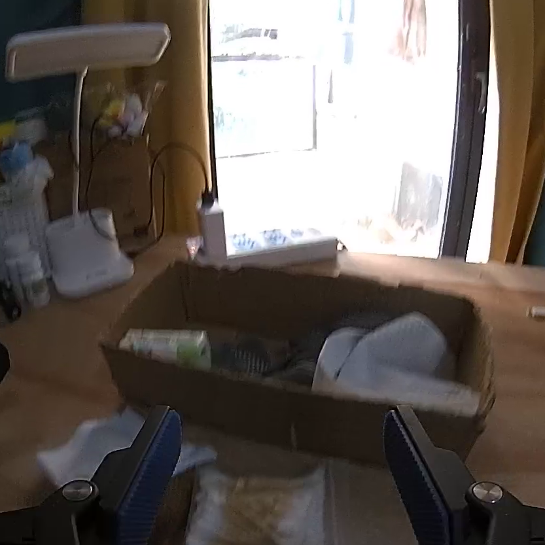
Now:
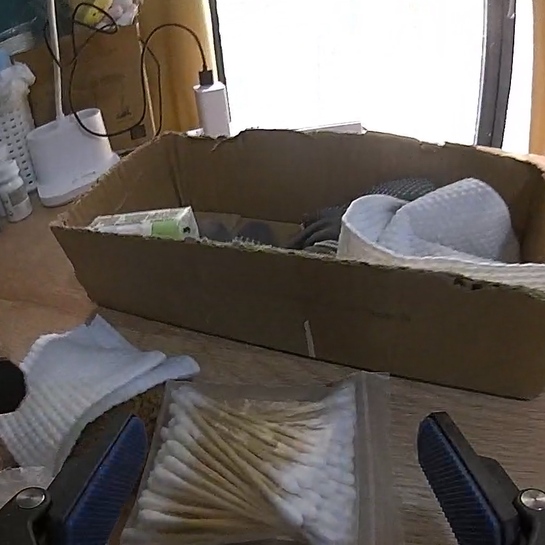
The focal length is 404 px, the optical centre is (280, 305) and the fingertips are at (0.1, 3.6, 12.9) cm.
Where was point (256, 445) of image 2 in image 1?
[260, 506]
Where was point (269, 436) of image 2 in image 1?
[269, 501]
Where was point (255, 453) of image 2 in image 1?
[260, 511]
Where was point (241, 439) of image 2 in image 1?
[250, 502]
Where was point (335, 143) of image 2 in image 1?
[315, 283]
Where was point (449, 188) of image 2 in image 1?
[399, 322]
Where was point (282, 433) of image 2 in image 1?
[277, 499]
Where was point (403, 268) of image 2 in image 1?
[355, 401]
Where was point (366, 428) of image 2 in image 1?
[332, 497]
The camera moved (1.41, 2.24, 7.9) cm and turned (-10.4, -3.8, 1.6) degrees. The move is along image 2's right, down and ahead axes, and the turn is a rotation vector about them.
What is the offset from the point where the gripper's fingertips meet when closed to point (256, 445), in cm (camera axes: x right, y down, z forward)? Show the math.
Match in image 1: (260, 506)
Lens distortion: noticeable, but triangulation still works here
Corrected for the turn = (260, 506) rotated by (10.4, 3.8, -1.6) degrees = (292, 421)
Disparity in x = 292 - 256 = 36 px
Pixels from centre = 292 - 280 = 12 px
Depth = (focal length * move right - pixels from centre * move ahead) / disparity = (404 * 1.41 - 12 * 7.9) / 36 = (569.64 - 94.8) / 36 = 474.84 / 36 = 13.2 cm
Right of the camera ≈ -0.8 cm
Down from the camera ≈ 4.8 cm
Offset = (right, down, depth) - fingertips = (-0.8, 4.8, 13.2) - (0.1, 3.6, 12.9) = (-0.9, 1.2, 0.3) cm
Between the fingers? maybe
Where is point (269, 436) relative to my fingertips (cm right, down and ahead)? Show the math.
Match in image 1: (269, 501)
Lens distortion: noticeable, but triangulation still works here
Corrected for the turn = (269, 501) rotated by (10.4, 3.8, -1.6) degrees = (300, 417)
Disparity in x = 300 - 269 = 31 px
Pixels from centre = 300 - 280 = 20 px
Depth = (focal length * move right - pixels from centre * move ahead) / disparity = (404 * 1.41 - 20 * 7.9) / 31 = (569.64 - 158) / 31 = 411.64 / 31 = 13.3 cm
Right of the camera ≈ -0.4 cm
Down from the camera ≈ 4.5 cm
Offset = (right, down, depth) - fingertips = (-0.4, 4.5, 13.3) - (0.1, 3.6, 12.9) = (-0.5, 0.9, 0.4) cm
Between the fingers? yes
